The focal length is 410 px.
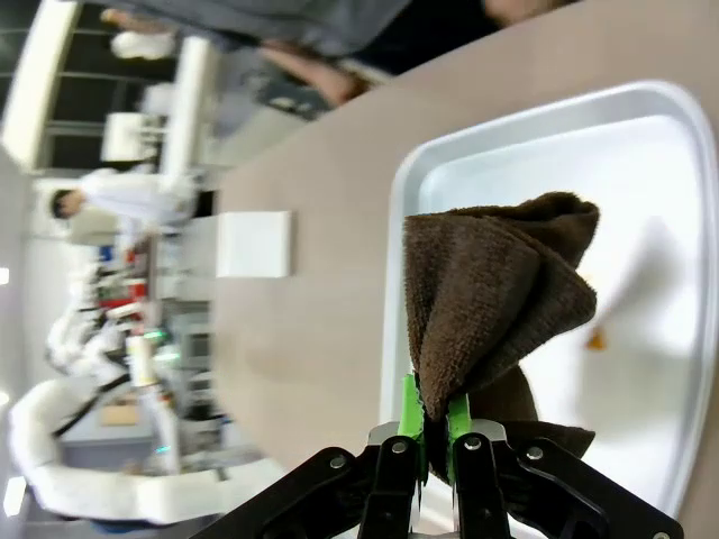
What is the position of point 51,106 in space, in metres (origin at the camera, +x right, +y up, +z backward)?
(-3.749, 2.181, -3.756)

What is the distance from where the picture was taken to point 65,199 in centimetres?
206.0

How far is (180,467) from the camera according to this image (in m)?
2.085

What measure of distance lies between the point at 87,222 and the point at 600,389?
16.750 ft

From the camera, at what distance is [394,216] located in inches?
15.99

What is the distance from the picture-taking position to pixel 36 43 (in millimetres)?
3255

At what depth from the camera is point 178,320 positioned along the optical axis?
2202mm

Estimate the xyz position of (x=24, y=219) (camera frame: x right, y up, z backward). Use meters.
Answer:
(-3.863, 0.733, -3.669)

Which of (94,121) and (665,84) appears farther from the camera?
(94,121)

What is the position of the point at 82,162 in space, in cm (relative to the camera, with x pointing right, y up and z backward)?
(-335.6, 148.4, -416.2)

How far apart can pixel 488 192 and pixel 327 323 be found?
29.5 cm

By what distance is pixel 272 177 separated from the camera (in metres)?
0.727

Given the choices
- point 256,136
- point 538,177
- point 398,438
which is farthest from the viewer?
point 256,136

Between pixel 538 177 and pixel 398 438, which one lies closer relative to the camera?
pixel 398 438

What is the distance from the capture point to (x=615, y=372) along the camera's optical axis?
0.782 ft

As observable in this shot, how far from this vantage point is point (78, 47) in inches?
148.85

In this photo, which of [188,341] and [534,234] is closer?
[534,234]

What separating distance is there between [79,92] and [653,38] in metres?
5.679

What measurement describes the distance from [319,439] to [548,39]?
560 millimetres

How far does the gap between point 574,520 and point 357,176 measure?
1.544 feet

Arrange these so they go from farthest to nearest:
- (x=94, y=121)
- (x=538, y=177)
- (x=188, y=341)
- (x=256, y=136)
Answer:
1. (x=94, y=121)
2. (x=256, y=136)
3. (x=188, y=341)
4. (x=538, y=177)

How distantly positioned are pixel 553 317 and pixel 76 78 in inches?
227.81

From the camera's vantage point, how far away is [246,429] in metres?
0.825
